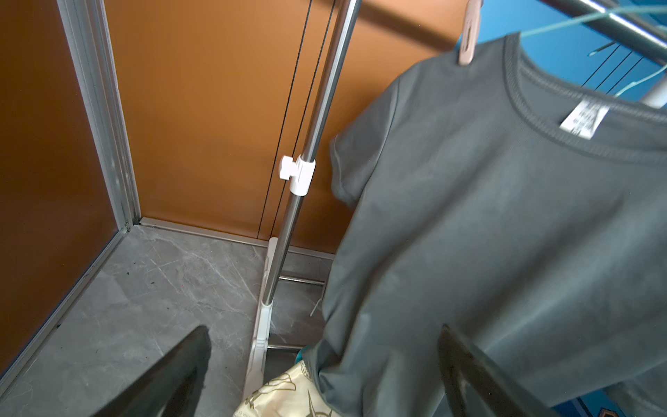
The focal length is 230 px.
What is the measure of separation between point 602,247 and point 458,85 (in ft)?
0.70

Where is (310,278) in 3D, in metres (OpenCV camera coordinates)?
(-0.047, 0.199, 0.672)

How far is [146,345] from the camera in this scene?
0.45 meters

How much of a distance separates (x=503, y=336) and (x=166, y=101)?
65.6 centimetres

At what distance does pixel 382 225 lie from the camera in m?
0.33

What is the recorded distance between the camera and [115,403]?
0.198 ft

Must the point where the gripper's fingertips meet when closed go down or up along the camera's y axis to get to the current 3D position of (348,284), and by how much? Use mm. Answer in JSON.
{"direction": "down", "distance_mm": 69}

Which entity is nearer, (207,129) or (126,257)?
(207,129)

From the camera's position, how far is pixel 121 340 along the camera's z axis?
0.44 meters

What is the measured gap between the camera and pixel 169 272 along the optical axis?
1.817ft

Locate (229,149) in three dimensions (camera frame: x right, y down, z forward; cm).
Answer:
(-22.5, -12.0, 54.0)

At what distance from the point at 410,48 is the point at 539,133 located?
28.3cm

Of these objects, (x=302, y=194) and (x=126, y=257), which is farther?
(x=126, y=257)

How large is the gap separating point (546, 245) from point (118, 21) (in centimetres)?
69.3

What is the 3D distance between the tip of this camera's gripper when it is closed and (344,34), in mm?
249

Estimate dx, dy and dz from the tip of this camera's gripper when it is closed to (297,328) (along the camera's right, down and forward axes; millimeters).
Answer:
(-69, 229, 467)

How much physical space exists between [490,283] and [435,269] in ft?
0.20

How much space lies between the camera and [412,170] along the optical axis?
303 mm

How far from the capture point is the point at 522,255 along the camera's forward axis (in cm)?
26.8

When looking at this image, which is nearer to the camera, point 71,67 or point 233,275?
point 71,67

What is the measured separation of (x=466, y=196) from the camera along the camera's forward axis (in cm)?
28.0

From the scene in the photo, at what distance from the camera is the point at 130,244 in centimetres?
56.9

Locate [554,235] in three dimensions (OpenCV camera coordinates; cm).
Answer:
(24.8, 3.1, 25.3)

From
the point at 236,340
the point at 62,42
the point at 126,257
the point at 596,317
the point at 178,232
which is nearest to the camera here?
the point at 596,317

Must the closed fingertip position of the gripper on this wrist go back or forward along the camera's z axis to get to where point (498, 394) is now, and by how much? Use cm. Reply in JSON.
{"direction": "back", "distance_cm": 3.2}

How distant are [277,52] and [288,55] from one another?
21 mm

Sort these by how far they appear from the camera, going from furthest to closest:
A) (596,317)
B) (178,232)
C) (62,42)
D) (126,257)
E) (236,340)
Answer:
(178,232) > (126,257) > (236,340) > (62,42) > (596,317)
